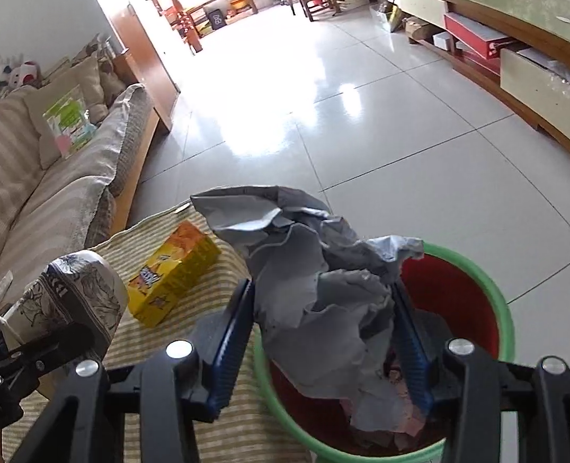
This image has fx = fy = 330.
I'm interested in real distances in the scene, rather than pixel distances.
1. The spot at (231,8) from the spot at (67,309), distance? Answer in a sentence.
The 3D distance between the spot at (231,8) and the spot at (67,309) comes to 4.645 m.
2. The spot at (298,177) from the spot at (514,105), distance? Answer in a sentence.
The 3D distance between the spot at (298,177) and the spot at (514,105) comes to 0.847 m.
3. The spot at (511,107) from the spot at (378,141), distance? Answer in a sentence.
The 3D distance between the spot at (511,107) and the spot at (378,141) comes to 0.544 m.
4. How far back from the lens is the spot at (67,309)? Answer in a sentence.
Seen from the camera, the spot at (67,309) lies at a depth of 0.151 m.
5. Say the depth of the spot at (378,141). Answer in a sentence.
From the lens, the spot at (378,141) is about 1.110 m away.
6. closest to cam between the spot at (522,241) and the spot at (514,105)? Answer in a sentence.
Depth-wise, of the spot at (522,241) and the spot at (514,105), the nearer is the spot at (522,241).
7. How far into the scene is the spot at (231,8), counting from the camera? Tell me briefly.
The scene depth at the spot at (231,8) is 3.622 m.
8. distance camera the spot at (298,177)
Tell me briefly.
The depth of the spot at (298,177) is 1.139 m.
